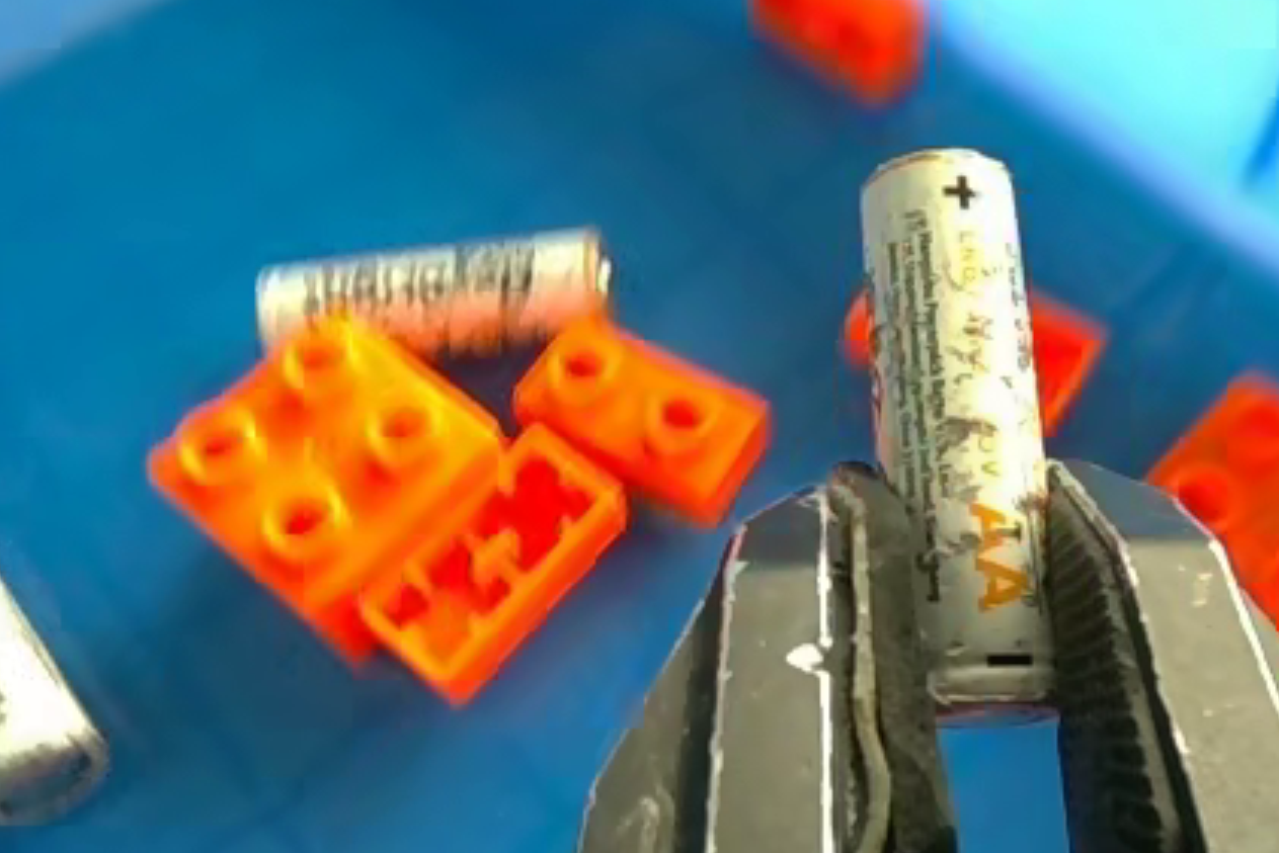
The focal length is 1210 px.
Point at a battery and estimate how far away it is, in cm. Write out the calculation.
Position in the image: (955, 405)
Edges: (875, 441), (1041, 423)
Size in pixels = sqrt((1041 - 875)^2 + (441 - 423)^2) = 167 px
True size ≈ 1.4 cm
Distance from the camera = focal length * true size / size in pixels = 1210 * 1.4 / 167 = 10.1 cm
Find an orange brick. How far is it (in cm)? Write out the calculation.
Position in the image: (660, 420)
Edges: (541, 357), (748, 472)
Size in pixels = sqrt((748 - 541)^2 + (472 - 357)^2) = 237 px
True size ≈ 3.1 cm
Distance from the camera = focal length * true size / size in pixels = 1210 * 3.1 / 237 = 15.8 cm
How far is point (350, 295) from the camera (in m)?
0.165
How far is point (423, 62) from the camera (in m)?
0.204
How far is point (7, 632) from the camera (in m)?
0.143
